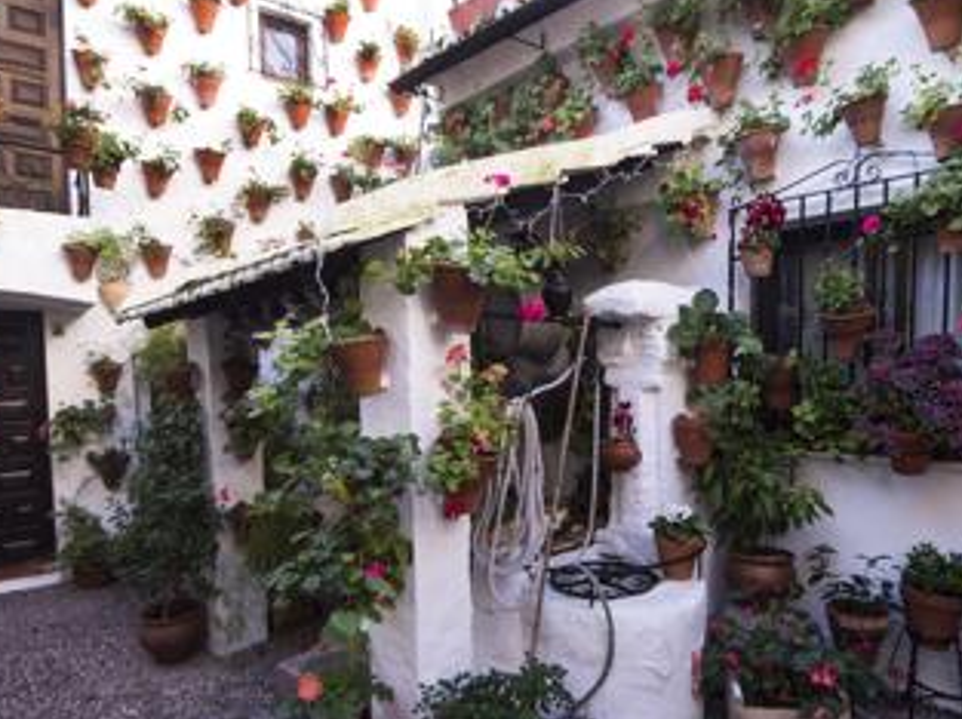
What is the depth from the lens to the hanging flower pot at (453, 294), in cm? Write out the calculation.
Opposite edges: (456, 265), (456, 330)
Actual size across the line of sight ≈ 27.1 cm
Size in the image = 330 - 265 = 65 px
Focal length ≈ 640 px
Depth = focal length * actual size / size in the image = 640 * 27.1 / 65 = 266.8 cm
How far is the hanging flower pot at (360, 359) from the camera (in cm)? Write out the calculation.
Opposite edges: (360, 333), (360, 397)
Actual size across the line of sight ≈ 26.4 cm
Size in the image = 397 - 333 = 64 px
Depth = focal length * actual size / size in the image = 640 * 26.4 / 64 = 264.0 cm
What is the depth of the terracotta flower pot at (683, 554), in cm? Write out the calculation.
Opposite edges: (654, 543), (706, 543)
Actual size across the line of sight ≈ 28.3 cm
Size in the image = 706 - 654 = 52 px
Depth = focal length * actual size / size in the image = 640 * 28.3 / 52 = 348.3 cm
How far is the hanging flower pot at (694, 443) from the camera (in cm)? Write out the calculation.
Opposite edges: (684, 411), (700, 467)
Actual size across the line of sight ≈ 33.9 cm
Size in the image = sqrt((700 - 684)^2 + (467 - 411)^2) = 58 px
Depth = focal length * actual size / size in the image = 640 * 33.9 / 58 = 374.1 cm
